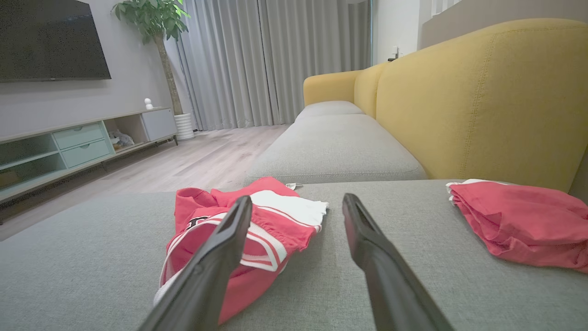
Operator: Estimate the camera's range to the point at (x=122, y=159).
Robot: Relative to the camera, the point at (x=122, y=159) sits at a depth of 2.57 meters.
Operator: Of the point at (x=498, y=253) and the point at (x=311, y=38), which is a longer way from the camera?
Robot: Between the point at (x=498, y=253) and the point at (x=311, y=38), the one lying at greater depth is the point at (x=311, y=38).
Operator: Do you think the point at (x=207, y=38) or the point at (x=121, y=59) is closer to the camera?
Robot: Comparing the point at (x=207, y=38) with the point at (x=121, y=59), the nearer to the camera is the point at (x=121, y=59).
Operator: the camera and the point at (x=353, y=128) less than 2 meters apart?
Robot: yep
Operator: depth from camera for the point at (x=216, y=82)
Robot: The point at (x=216, y=82) sits 3.70 meters from the camera.
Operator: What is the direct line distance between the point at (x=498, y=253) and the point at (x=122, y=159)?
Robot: The actual distance between the point at (x=498, y=253) and the point at (x=122, y=159) is close to 3.22 meters.
